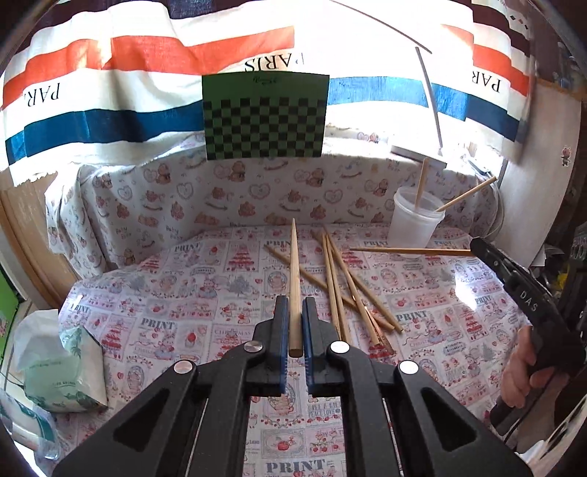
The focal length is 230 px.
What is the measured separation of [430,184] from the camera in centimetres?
40.2

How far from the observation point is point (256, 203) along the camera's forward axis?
387 millimetres

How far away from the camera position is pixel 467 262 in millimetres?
369

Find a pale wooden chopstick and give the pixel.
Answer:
(294, 279)

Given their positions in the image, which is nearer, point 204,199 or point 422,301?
point 422,301

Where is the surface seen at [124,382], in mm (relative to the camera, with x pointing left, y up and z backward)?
(203, -165, -176)

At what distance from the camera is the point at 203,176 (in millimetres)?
335

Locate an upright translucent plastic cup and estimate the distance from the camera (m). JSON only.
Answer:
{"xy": [415, 220], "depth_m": 0.324}

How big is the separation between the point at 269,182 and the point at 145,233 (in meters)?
0.276

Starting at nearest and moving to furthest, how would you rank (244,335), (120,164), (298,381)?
(298,381)
(244,335)
(120,164)

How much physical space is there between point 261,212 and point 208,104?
0.210 metres

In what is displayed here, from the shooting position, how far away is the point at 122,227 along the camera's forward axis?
0.365 metres

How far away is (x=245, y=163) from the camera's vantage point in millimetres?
340

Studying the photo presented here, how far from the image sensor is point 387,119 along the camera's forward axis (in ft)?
1.368

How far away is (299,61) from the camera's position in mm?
338

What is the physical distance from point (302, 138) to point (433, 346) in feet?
1.132

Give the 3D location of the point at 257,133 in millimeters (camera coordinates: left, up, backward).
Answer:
(49, 159, -289)

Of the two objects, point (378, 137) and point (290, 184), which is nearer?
point (290, 184)

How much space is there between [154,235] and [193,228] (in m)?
0.098
